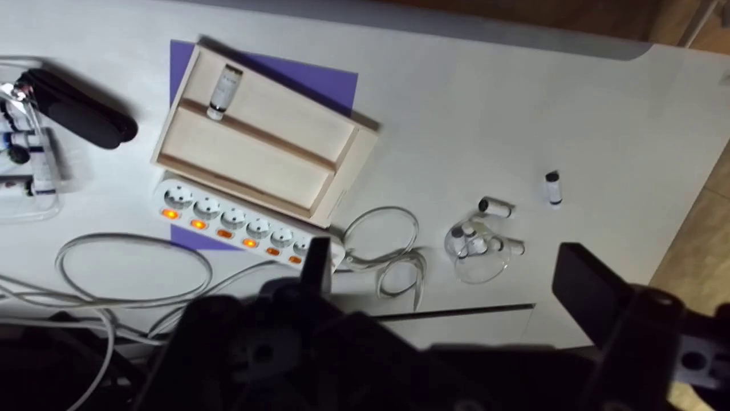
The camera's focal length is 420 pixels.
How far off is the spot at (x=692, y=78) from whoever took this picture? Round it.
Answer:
79 cm
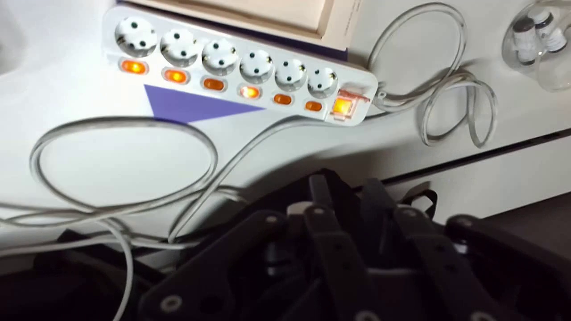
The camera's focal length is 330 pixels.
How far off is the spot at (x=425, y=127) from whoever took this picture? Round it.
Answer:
48 cm
